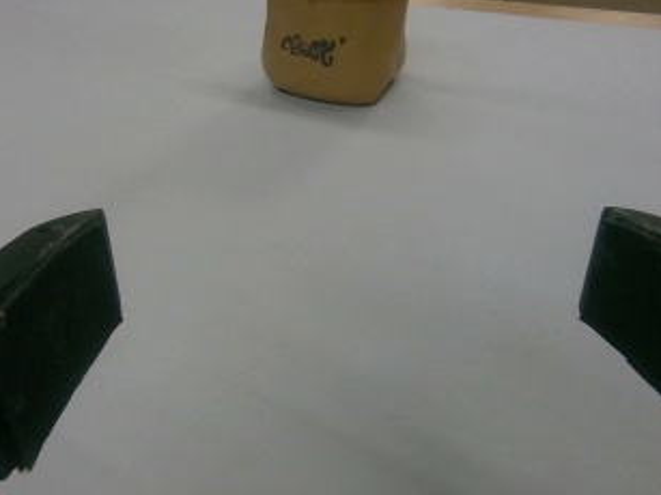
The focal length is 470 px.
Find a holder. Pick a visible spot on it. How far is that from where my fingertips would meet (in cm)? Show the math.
Where the fingertips would meet: pixel (352, 264), depth ≈ 11.2 cm
Holder: pixel (334, 39), depth ≈ 24.2 cm
Forward = object depth - fingertip depth = 24.2 - 11.2 = 13.0 cm
Right of the fingertips ≈ 0.1 cm
Down from the fingertips ≈ -10.9 cm
Total distance = sqrt(forward^2 + right^2 + down^2) = sqrt(13.0^2 + 0.1^2 + (-10.9)^2) = 17.0 cm
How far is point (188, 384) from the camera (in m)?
0.14
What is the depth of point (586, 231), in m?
0.18
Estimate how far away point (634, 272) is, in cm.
6.7
